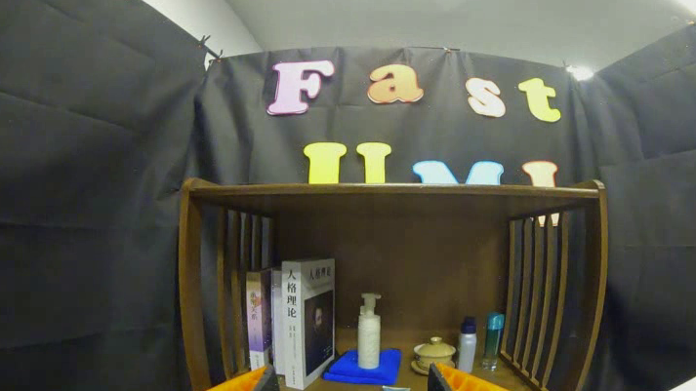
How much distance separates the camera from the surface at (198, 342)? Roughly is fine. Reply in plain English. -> The surface at (198, 342) is at a depth of 0.36 metres.
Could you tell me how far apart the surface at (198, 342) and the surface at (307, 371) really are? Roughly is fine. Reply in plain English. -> A straight line from the surface at (198, 342) to the surface at (307, 371) would be 0.21 metres long.
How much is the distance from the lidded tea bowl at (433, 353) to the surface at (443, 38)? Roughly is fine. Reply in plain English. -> The lidded tea bowl at (433, 353) and the surface at (443, 38) are 2.82 metres apart.
